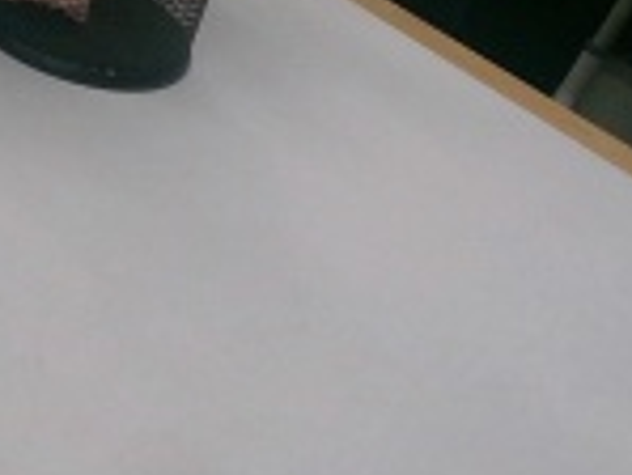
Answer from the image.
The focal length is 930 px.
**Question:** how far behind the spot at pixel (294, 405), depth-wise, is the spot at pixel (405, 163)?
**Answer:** 129 millimetres

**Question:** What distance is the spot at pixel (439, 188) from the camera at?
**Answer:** 349 millimetres

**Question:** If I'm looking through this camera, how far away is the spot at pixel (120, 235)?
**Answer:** 252 millimetres

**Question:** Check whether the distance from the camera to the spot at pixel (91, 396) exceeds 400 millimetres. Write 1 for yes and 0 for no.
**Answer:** 0

